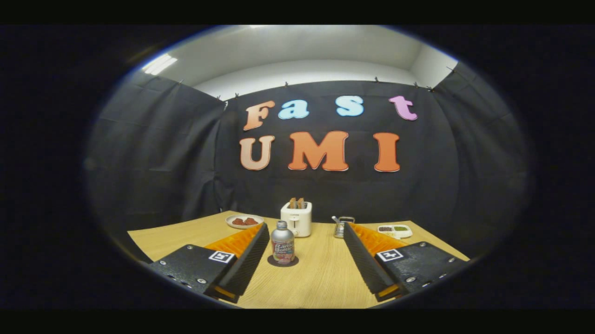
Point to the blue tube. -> I can't answer that: there isn't a blue tube in the photo.
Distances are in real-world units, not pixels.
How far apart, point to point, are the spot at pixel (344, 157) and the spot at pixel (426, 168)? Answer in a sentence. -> The spot at pixel (426, 168) lies at a distance from the spot at pixel (344, 157) of about 512 mm.
